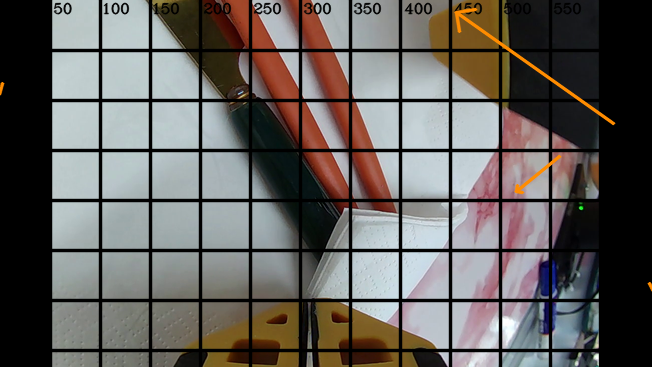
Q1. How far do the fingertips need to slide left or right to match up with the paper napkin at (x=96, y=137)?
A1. left: 4.5 cm

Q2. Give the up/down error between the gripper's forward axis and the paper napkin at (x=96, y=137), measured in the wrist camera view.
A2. up: 5.3 cm

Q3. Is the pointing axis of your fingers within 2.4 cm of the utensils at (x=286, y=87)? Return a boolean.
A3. false

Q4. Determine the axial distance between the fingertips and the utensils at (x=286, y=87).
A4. about 2.8 cm

